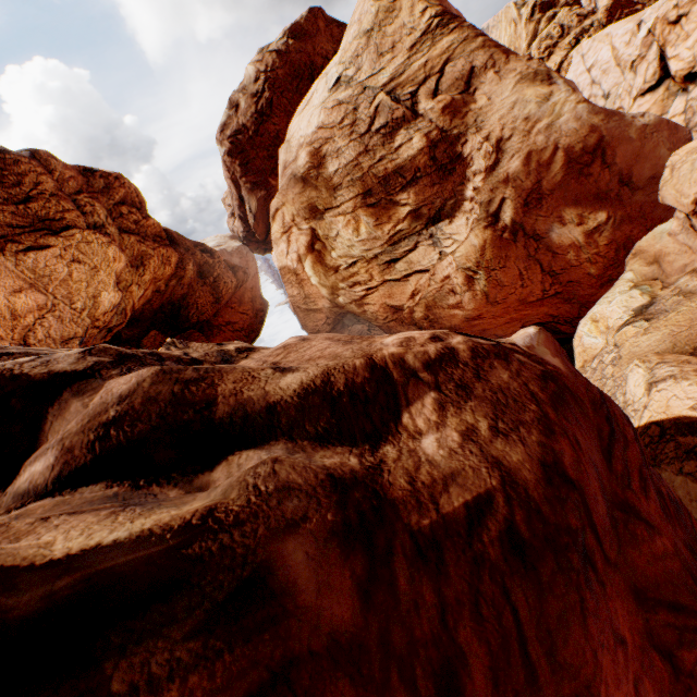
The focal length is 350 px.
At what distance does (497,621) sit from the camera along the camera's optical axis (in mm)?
3711

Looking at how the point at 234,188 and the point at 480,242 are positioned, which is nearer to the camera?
the point at 480,242

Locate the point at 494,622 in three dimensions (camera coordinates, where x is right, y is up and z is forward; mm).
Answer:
(1556, -2909, 3701)

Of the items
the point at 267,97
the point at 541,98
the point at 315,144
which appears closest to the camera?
the point at 541,98

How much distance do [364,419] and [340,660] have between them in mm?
2774

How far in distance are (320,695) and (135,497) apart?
9.75 ft

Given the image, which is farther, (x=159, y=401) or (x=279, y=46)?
(x=279, y=46)

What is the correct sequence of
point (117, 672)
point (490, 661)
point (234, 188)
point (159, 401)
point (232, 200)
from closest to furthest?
point (117, 672)
point (490, 661)
point (159, 401)
point (234, 188)
point (232, 200)

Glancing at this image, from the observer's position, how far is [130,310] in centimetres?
2858

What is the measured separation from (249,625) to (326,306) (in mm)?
25038

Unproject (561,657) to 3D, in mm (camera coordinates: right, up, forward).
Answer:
(2402, -3483, 3932)

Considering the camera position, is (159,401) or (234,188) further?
(234,188)

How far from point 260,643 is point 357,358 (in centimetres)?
396

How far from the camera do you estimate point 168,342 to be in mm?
12180

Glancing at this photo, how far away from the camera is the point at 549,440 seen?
16.9 feet

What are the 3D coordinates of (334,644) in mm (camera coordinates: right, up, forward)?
(-123, -2668, 3145)

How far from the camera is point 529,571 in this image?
13.2 ft

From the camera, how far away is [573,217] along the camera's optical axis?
67.5ft

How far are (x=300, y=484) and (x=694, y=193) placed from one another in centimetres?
1666

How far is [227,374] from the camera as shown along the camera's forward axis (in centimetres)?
574

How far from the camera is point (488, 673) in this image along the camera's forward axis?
11.5 ft

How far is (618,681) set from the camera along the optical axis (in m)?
4.31

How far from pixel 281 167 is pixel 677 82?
1459 inches
